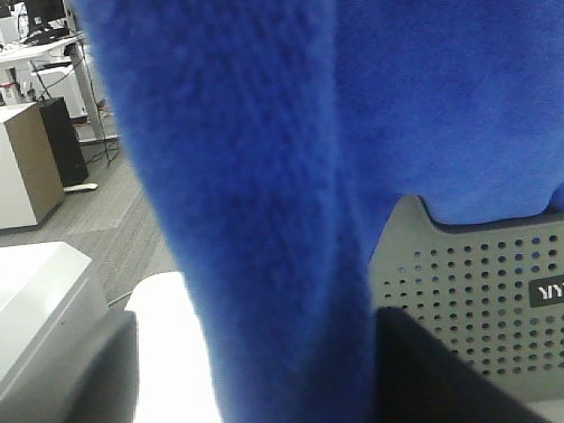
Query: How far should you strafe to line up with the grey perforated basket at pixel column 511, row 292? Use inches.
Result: Right: 6.4in.
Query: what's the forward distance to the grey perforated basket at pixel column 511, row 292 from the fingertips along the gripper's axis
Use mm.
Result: 200mm.
